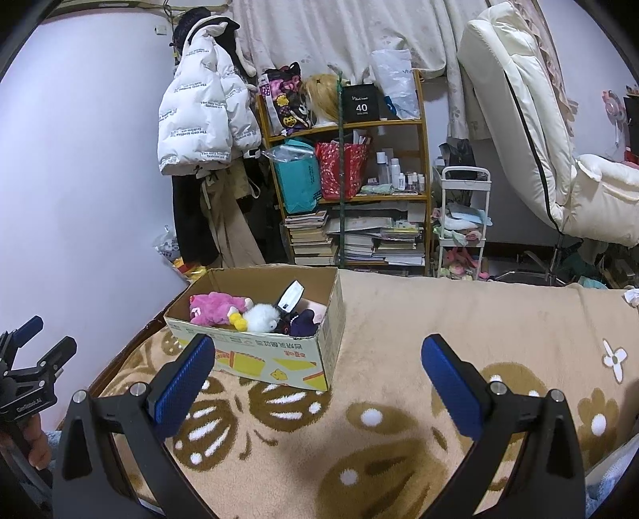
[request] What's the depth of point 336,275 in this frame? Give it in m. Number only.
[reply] 0.343
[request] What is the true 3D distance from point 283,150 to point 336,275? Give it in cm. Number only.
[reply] 82.5
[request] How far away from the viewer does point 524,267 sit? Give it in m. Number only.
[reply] 0.961
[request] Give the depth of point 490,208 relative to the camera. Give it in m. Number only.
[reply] 1.093
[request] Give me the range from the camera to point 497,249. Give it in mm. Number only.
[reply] 1173
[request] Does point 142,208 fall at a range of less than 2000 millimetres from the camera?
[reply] yes
